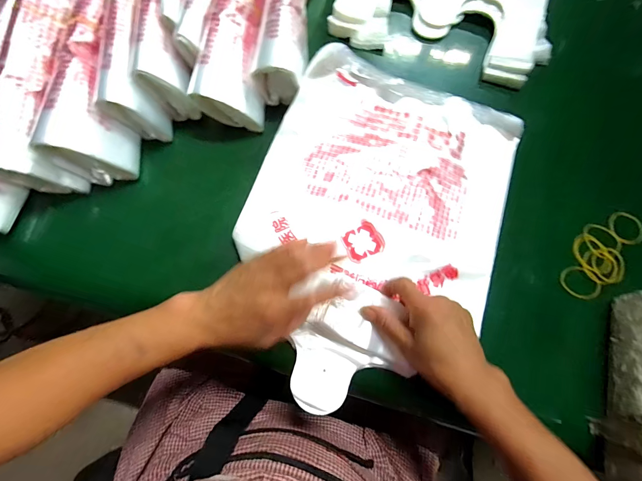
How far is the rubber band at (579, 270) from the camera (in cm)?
37.4
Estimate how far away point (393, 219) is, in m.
0.348
